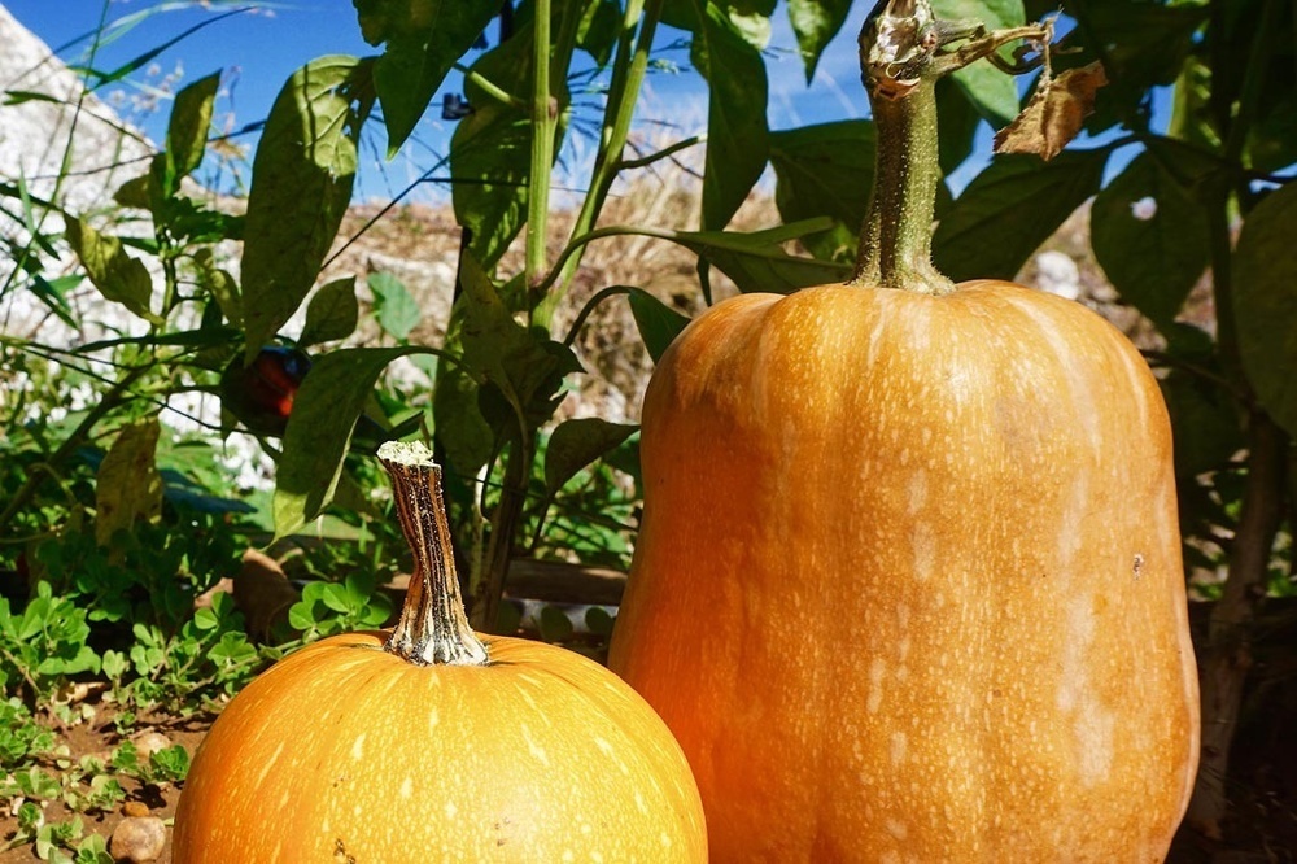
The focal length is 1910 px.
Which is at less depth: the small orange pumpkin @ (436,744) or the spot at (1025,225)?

The small orange pumpkin @ (436,744)

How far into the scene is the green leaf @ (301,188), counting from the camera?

77.5cm

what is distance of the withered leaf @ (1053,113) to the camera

64.8cm

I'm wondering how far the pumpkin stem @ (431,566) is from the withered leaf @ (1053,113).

25.9cm

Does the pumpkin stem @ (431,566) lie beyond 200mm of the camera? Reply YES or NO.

YES

